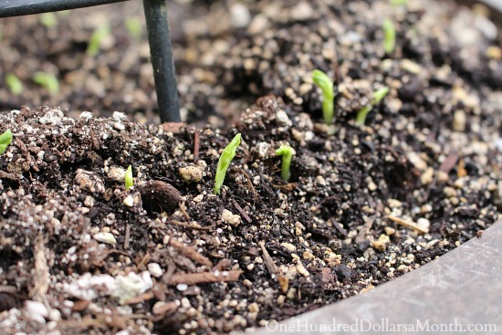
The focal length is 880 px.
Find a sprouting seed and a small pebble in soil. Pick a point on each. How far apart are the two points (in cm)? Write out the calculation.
Sprouting seed: pixel (225, 162), depth ≈ 36.4 cm
Small pebble in soil: pixel (159, 196), depth ≈ 35.6 cm
Difference in the image plane ≈ 3.0 cm
Depth difference = 36.4 − 35.6 = 0.8 cm
Distance = √(difference in the image plane² + depth difference²) = √(3.0² + 0.8²) = 3.1 cm
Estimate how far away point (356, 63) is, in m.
0.464
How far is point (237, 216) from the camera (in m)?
0.362
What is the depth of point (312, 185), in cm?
39.4
